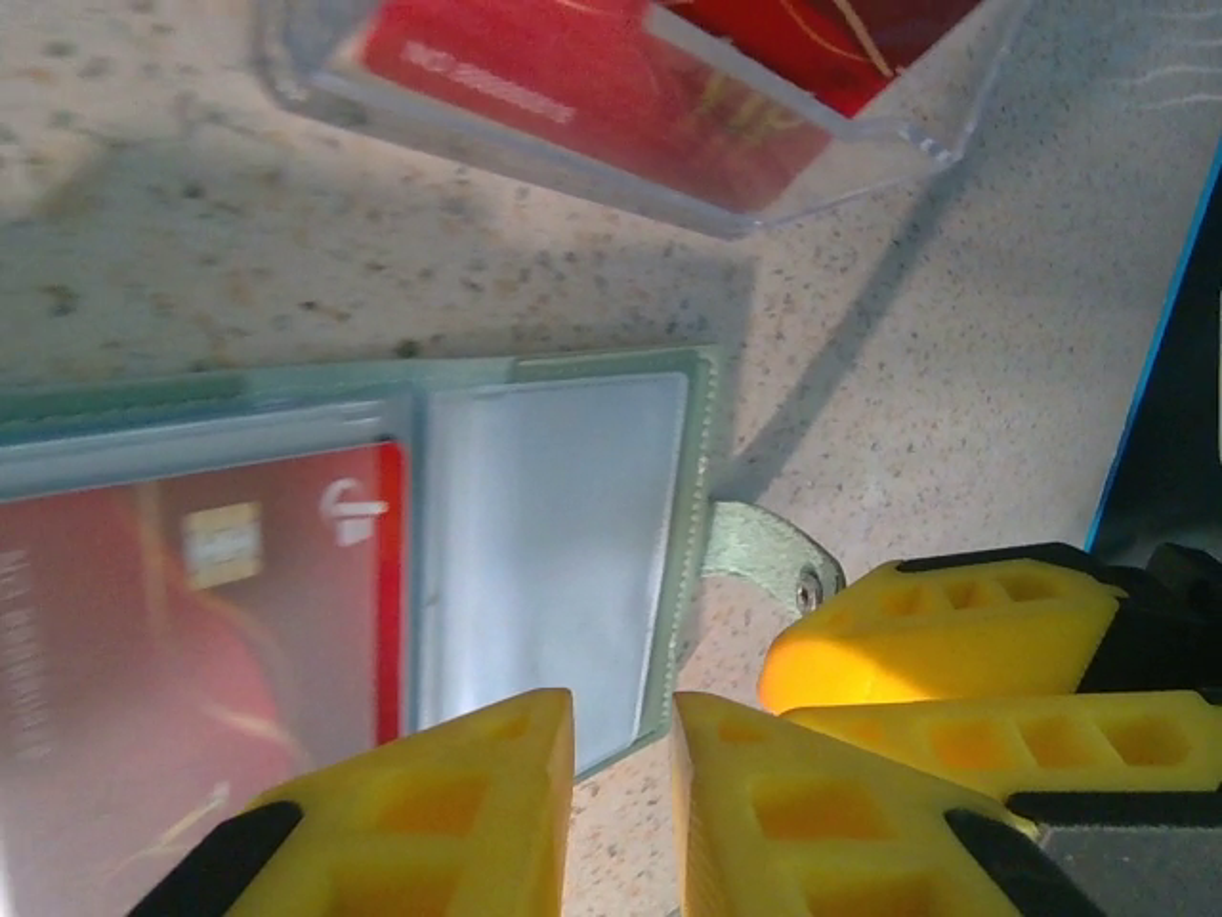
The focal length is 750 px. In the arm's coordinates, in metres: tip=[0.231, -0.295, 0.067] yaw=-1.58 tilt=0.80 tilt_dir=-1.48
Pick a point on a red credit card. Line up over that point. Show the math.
Red credit card: pixel (201, 654)
Where the gripper would land: (423, 587)
Error right in the picture ≈ -0.034 m
Error up in the picture ≈ 0.006 m (measured in the arm's xy plane; from this camera angle, the point appears below the landing spot)
Picture right, in the arm's axes = (cos(yaw), sin(yaw)) = (cos(-1.58), sin(-1.58)) = (-0.009, -1.000)
Picture up, in the arm's axes = (-sin(yaw), cos(yaw)) = (1.000, -0.009)
Move = error right × picture right + error up × picture up = -0.034 × (-0.009, -1.000) + 0.006 × (1.000, -0.009) = (0.006, 0.034) m
New position = tip + move = (0.231, -0.295) + (0.006, 0.034) = (0.237, -0.261) m
Length of the move = √(0.006² + 0.034²) = 0.035 m
Already lined up (within 0.02 m)? 0.035 ≥ 0.02, so no
